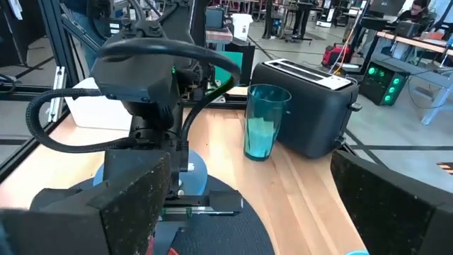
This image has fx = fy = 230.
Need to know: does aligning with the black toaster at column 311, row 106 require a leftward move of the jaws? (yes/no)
No.
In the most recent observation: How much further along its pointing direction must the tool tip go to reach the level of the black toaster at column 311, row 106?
Ignoring sideways offset, the black toaster at column 311, row 106 is ahead of the fingertips along the gripper's pointing direction by 0.381m.
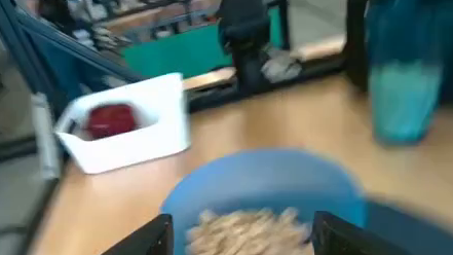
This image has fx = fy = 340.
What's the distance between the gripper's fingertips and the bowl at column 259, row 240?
The bowl at column 259, row 240 is located 0.204m from the end effector's fingertips.
